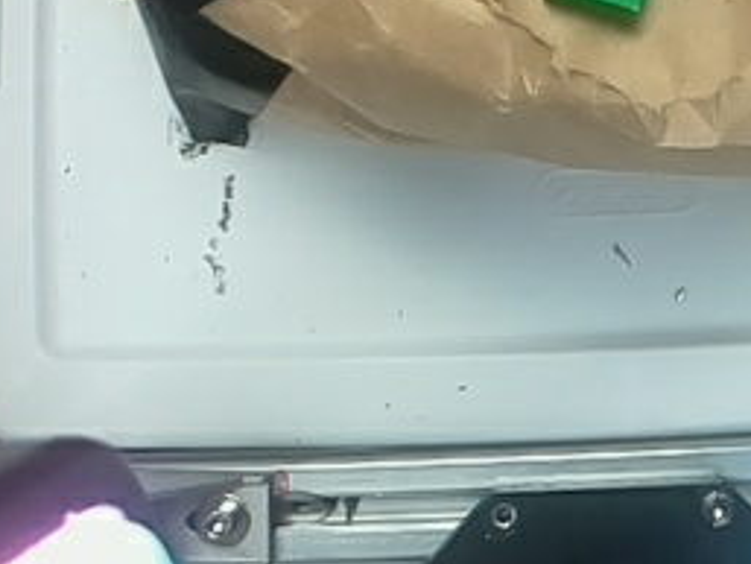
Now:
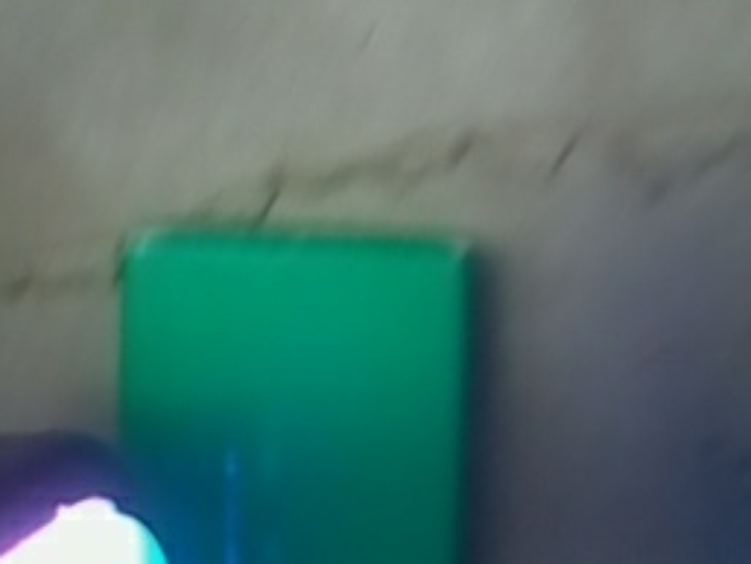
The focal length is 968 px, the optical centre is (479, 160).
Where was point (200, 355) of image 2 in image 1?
out of view
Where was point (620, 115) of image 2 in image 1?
out of view
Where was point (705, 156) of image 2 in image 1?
out of view
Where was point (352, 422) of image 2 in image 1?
out of view
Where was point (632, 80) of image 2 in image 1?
out of view
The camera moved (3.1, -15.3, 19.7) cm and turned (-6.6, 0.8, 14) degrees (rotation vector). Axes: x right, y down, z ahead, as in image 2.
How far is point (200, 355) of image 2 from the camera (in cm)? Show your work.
Same point in image 1: out of view, so can't triangulate
Estimated depth ≈ 8.0 cm
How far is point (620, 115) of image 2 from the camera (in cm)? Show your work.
Same point in image 1: out of view, so can't triangulate
Estimated depth ≈ 9.2 cm
